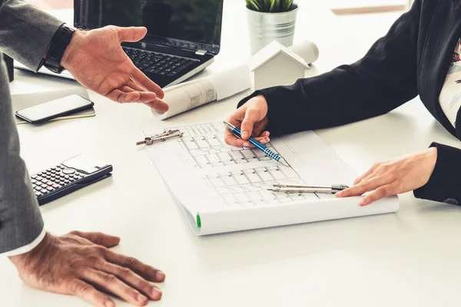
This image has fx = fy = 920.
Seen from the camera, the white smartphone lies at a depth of 1.9 meters.
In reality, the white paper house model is 0.1 meters wide.
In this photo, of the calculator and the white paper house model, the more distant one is the white paper house model.
